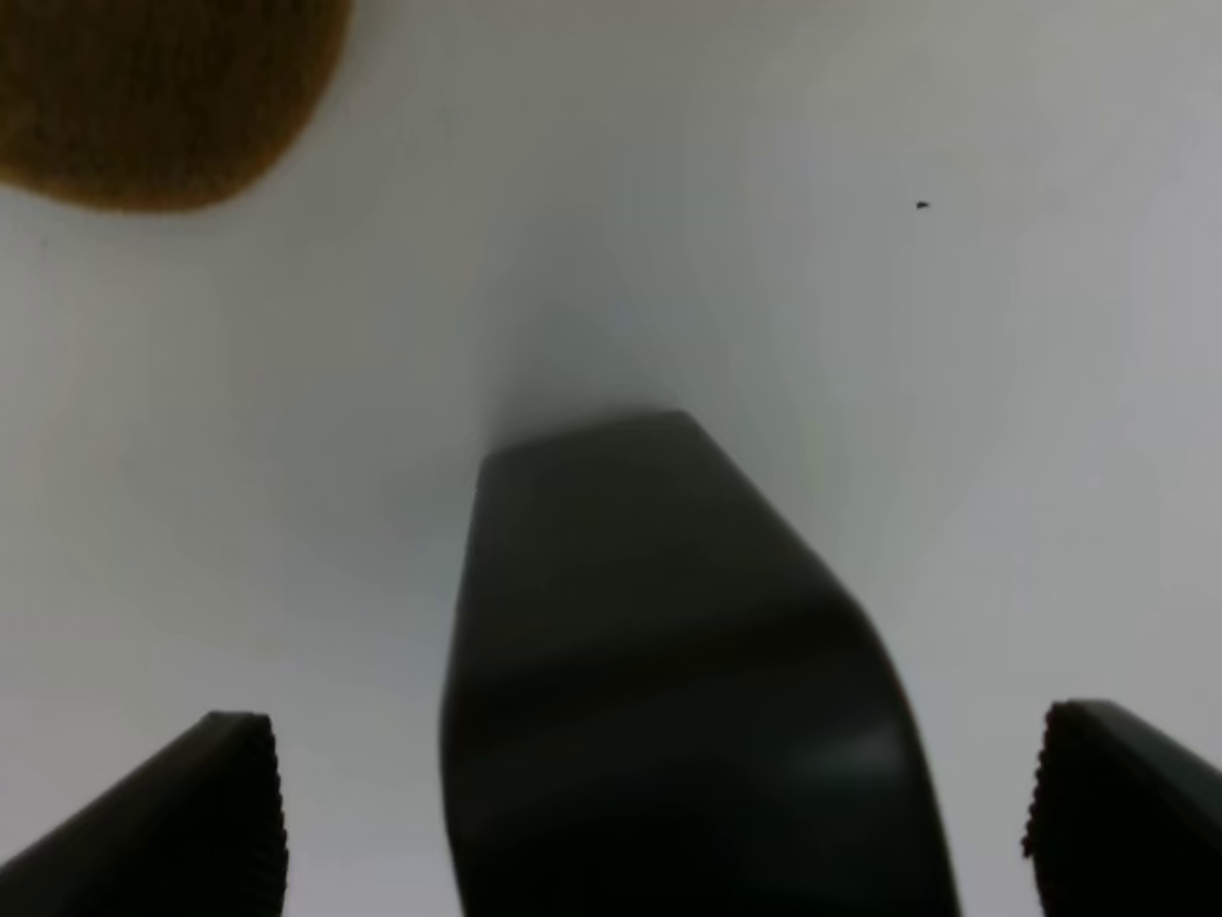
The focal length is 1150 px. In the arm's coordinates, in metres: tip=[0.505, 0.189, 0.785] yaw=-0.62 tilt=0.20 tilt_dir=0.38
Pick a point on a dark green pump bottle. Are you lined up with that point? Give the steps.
Dark green pump bottle: pixel (669, 612)
Spot straight below the gripper: (603, 578)
Gap right in the image ≈ -0.002 m
Gap up in the image ≈ 0.025 m, after correcting for the viewing angle (in raw pixels, the point is below the landing spot)
Image right, in the arm's axes = (cos(yaw), sin(yaw)) = (cos(-0.62), sin(-0.62)) = (0.814, -0.581)
Image up, in the arm's axes = (-sin(yaw), cos(yaw)) = (0.581, 0.814)
Move = gap right * image right + gap up * image up = -0.002 * (0.814, -0.581) + 0.025 * (0.581, 0.814) = (0.013, 0.022) m
Target = tip + move = (0.505, 0.189) + (0.013, 0.022) = (0.518, 0.211) m
Distance to move = sqrt(0.013^2 + 0.022^2) = 0.026 m
Lined up (within 0.02 m)? 0.026 >= 0.02, so no
